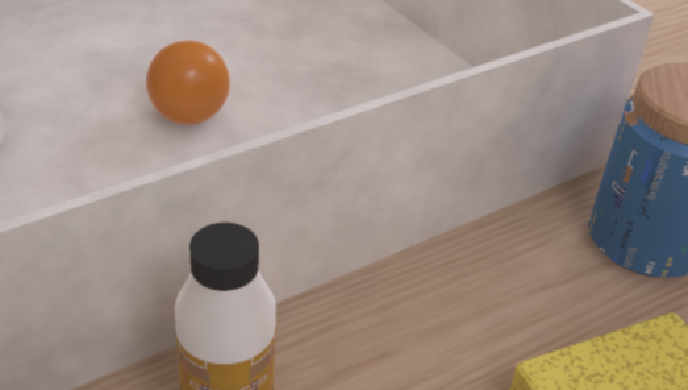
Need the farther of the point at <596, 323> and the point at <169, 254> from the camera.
The point at <596, 323>.
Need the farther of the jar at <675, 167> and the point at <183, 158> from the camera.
The point at <183, 158>.
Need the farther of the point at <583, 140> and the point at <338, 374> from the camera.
The point at <583, 140>.
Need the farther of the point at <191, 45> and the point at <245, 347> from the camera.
The point at <191, 45>.
